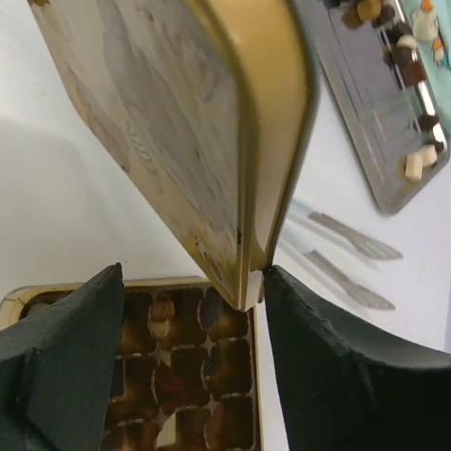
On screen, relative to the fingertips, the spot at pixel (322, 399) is lower.
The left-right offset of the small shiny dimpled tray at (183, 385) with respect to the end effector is 0.008 meters left.
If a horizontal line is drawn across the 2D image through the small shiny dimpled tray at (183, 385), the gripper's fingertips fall above it.
